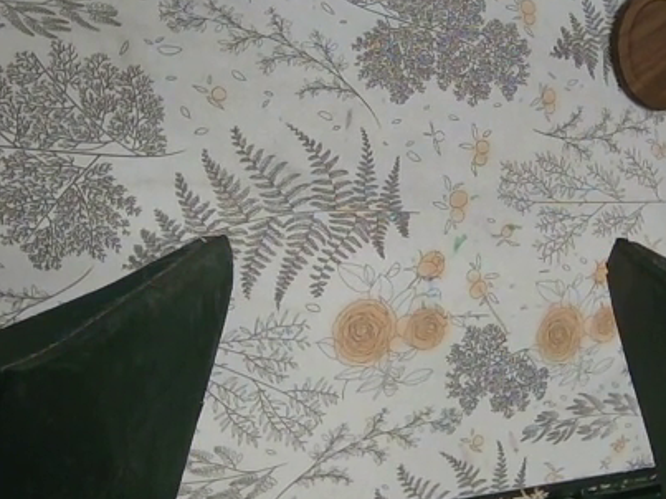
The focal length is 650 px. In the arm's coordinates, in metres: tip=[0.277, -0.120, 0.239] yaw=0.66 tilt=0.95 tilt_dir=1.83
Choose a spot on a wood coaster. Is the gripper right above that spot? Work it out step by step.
Wood coaster: pixel (658, 38)
Spot straight below the gripper: (226, 199)
Offset right in the picture: about 0.298 m
Offset up in the picture: about 0.109 m
Picture right, in the arm's axes = (cos(yaw), sin(yaw)) = (cos(0.66), sin(0.66)) = (0.790, 0.613)
Picture up, in the arm's axes = (-sin(yaw), cos(yaw)) = (-0.613, 0.790)
Move = offset right * picture right + offset up * picture up = 0.298 * (0.790, 0.613) + 0.109 * (-0.613, 0.790) = (0.169, 0.269) m
New position = tip + move = (0.277, -0.120) + (0.169, 0.269) = (0.446, 0.149) m
Length of the move = sqrt(0.169^2 + 0.269^2) = 0.318 m
Lined up (within 0.02 m)? 0.318 >= 0.02, so no
